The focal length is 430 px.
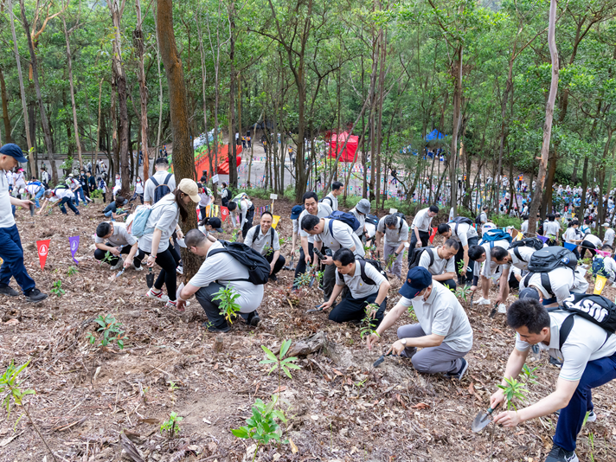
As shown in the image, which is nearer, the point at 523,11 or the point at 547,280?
the point at 547,280

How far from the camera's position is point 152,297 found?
5692 millimetres

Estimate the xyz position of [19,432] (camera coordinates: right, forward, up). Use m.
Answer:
(-1.90, 2.77, -1.33)

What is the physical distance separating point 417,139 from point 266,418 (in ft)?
61.5

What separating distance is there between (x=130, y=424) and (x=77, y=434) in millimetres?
324

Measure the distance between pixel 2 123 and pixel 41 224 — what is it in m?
23.4

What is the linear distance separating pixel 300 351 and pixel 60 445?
203cm

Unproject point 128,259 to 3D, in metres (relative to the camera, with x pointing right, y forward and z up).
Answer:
(-2.35, 5.54, -0.37)

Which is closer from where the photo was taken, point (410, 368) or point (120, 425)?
point (120, 425)

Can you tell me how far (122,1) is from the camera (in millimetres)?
13533

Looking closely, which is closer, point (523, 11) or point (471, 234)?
point (471, 234)

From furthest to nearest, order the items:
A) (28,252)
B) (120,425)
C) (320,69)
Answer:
(320,69) → (28,252) → (120,425)

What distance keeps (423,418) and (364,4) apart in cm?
1560

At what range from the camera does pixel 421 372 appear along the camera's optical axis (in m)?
4.24

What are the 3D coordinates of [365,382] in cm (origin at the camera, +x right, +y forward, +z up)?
(52, 389, -137)

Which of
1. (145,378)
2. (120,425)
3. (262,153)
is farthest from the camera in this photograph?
(262,153)

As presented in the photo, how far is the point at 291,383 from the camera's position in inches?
144

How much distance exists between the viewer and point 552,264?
4.94 meters

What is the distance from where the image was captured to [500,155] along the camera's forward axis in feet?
57.2

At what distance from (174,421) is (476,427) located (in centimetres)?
223

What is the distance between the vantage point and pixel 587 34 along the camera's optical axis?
48.8 feet

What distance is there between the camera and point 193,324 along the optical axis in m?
4.86

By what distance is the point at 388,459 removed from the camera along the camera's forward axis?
2973 mm
